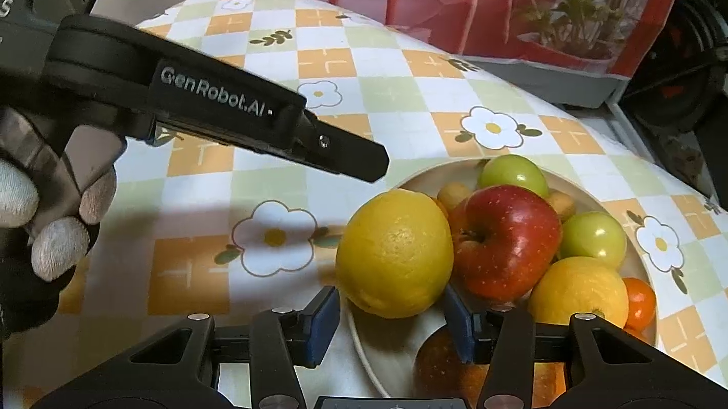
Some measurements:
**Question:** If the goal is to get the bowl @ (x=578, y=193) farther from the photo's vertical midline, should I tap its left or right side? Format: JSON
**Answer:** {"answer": "left"}

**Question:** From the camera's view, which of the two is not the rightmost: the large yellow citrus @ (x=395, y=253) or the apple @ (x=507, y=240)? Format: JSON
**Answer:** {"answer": "the large yellow citrus"}

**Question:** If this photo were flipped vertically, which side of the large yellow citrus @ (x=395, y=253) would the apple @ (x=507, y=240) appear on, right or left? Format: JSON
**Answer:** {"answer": "right"}

